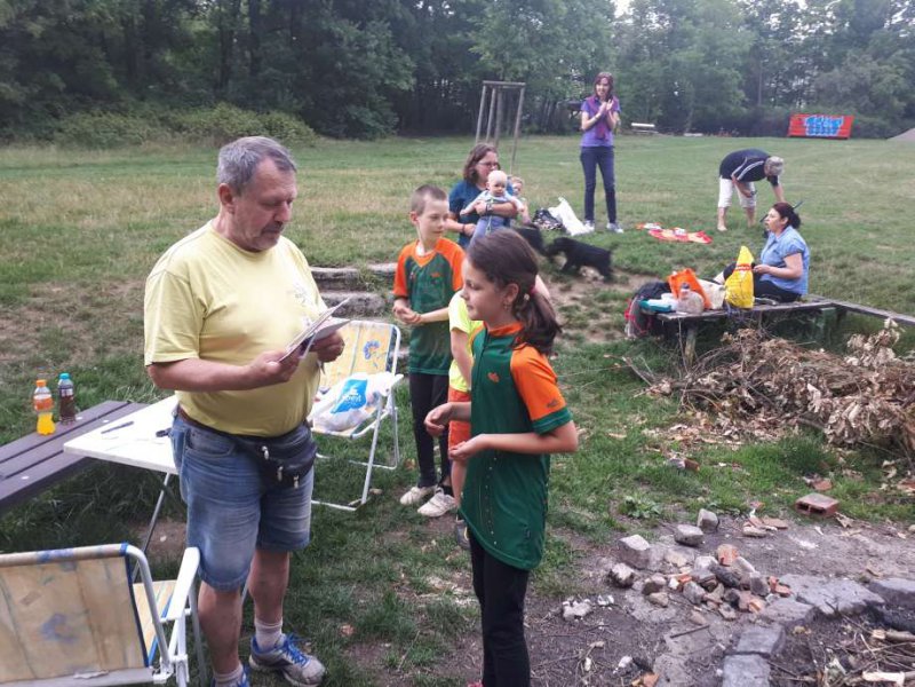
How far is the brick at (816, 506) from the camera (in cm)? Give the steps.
Endpoints: (795, 502), (838, 507)
Physical span ≈ 26.9 cm
Span in pixels = sqrt((838 - 795)^2 + (507 - 502)^2) = 43 px
Focal length ≈ 740 px
Depth = focal length * physical span / span in pixels = 740 * 26.9 / 43 = 462.9 cm
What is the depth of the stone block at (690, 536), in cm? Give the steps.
Endpoints: (674, 535), (704, 535)
Physical span ≈ 16.5 cm
Span in pixels = 704 - 674 = 30 px
Depth = focal length * physical span / span in pixels = 740 * 16.5 / 30 = 407.0 cm
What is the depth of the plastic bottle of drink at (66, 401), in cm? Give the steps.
Endpoints: (64, 372), (68, 423)
Physical span ≈ 27.4 cm
Span in pixels = sqrt((68 - 64)^2 + (423 - 372)^2) = 51 px
Depth = focal length * physical span / span in pixels = 740 * 27.4 / 51 = 397.6 cm
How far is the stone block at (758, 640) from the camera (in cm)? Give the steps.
Endpoints: (737, 640), (783, 640)
Physical span ≈ 18.6 cm
Span in pixels = 783 - 737 = 46 px
Depth = focal length * physical span / span in pixels = 740 * 18.6 / 46 = 299.2 cm
